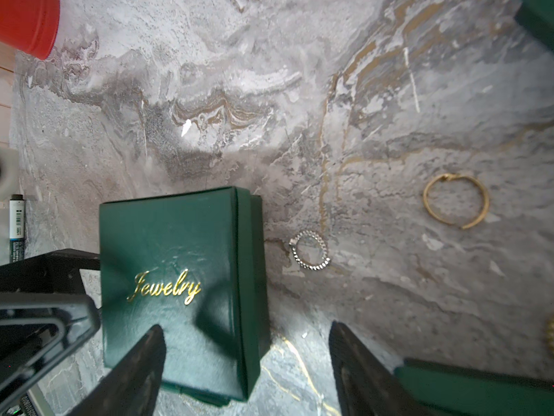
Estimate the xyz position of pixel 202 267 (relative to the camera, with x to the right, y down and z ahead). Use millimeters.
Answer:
(-34, 25, 102)

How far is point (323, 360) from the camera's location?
0.394ft

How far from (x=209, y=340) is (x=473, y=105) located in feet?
0.453

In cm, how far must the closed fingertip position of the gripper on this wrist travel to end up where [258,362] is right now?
2.3

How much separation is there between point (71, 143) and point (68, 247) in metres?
0.117

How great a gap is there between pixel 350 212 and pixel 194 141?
0.115 metres

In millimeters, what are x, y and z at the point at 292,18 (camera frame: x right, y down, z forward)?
(8, -99, 130)

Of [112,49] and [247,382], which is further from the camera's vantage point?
[112,49]

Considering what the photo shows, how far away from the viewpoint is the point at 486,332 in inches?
3.75

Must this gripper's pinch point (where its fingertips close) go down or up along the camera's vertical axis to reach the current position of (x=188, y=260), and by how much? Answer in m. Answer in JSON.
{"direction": "up", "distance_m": 0.027}

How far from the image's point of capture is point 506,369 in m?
0.093

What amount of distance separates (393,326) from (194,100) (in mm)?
173

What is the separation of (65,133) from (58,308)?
0.874 ft

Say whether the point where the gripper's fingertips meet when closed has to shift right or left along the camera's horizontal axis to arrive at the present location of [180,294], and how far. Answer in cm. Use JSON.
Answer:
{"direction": "left", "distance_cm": 3.5}

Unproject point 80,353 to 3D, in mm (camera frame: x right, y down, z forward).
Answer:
(-213, 148, 230)

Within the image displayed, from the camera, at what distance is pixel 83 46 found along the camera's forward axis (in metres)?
0.244

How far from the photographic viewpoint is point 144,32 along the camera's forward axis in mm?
191

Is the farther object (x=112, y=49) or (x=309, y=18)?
(x=112, y=49)

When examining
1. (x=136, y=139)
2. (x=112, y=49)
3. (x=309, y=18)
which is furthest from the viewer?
(x=112, y=49)

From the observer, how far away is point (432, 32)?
0.103 m

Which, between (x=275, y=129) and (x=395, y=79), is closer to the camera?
(x=395, y=79)

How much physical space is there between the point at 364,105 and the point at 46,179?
1.307ft

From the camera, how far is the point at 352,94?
11.6 centimetres

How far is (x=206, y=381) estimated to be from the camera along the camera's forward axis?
10.0cm

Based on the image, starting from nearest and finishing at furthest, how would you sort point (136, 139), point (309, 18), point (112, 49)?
point (309, 18), point (136, 139), point (112, 49)

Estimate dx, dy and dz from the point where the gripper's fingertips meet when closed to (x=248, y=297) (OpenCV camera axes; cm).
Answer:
(-0.3, -1.2, 1.0)

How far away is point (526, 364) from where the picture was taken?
9.1 cm
